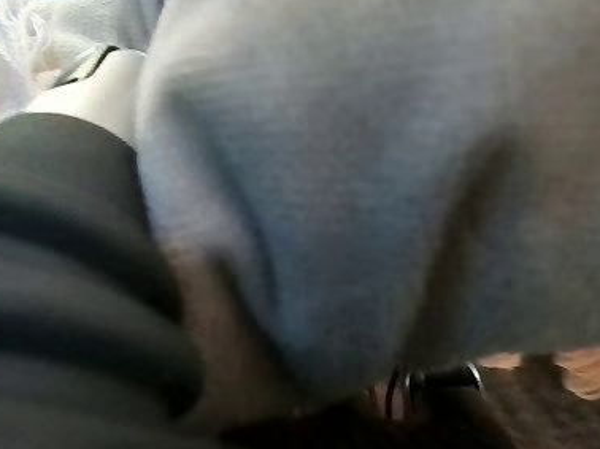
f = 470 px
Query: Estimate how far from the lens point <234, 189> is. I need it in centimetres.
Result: Around 7cm.
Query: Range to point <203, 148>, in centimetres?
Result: It's 7cm away.
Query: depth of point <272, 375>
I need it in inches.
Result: Roughly 3in from the viewpoint.
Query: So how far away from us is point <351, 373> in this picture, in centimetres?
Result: The camera is 8cm from point <351, 373>.
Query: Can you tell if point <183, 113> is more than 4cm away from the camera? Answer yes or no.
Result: yes
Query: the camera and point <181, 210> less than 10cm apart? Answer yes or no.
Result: yes
